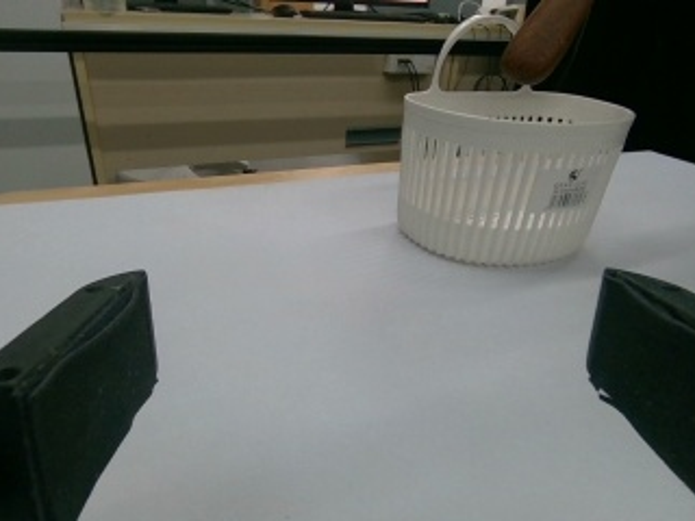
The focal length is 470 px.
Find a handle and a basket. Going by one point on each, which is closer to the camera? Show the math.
Handle: at (461, 31), depth ≈ 34.6 cm
Basket: at (509, 157), depth ≈ 28.8 cm
Comparison: 28.8 < 34.6
Answer: basket
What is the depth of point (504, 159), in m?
0.29
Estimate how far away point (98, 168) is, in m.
1.35
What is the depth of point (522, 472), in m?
0.18
